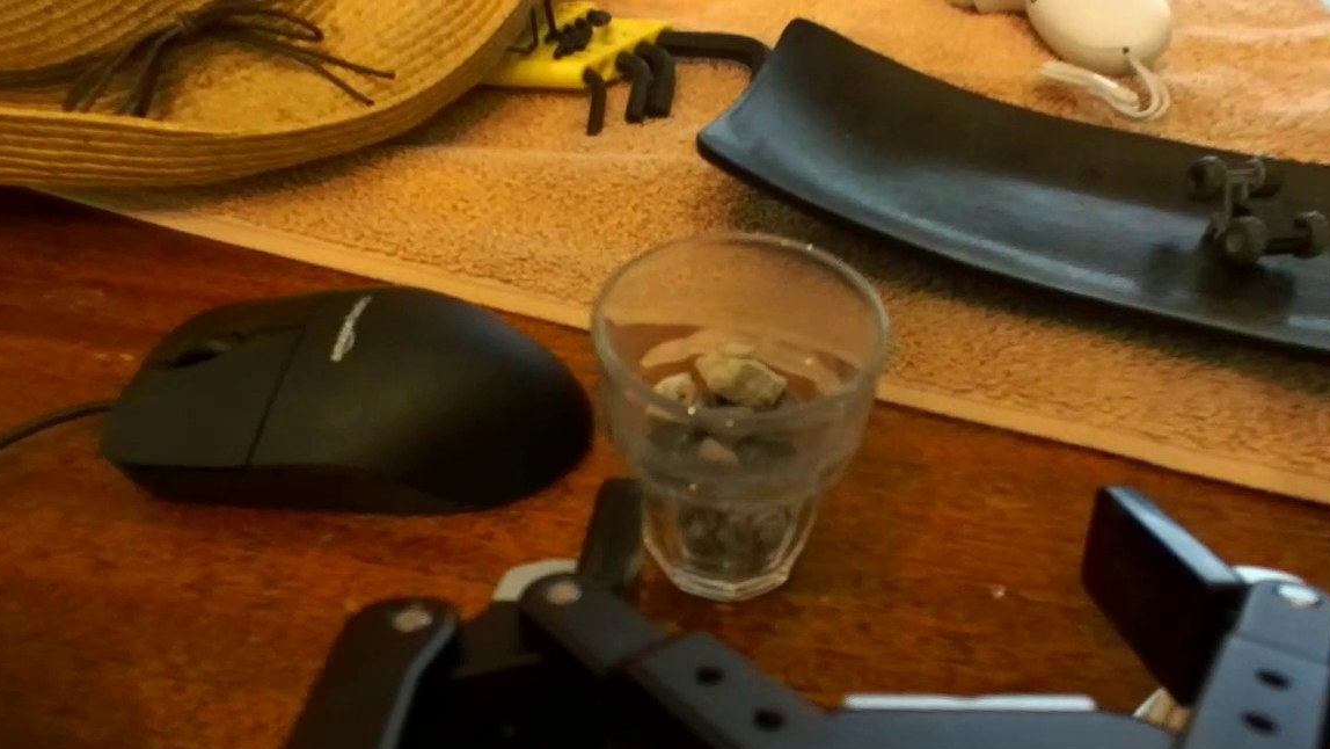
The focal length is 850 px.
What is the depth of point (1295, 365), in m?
0.23
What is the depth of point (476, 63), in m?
0.28
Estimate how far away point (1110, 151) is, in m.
0.28
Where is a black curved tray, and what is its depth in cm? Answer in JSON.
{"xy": [996, 210], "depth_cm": 26.6}
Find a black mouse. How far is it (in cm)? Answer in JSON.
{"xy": [348, 407], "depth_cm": 17.8}
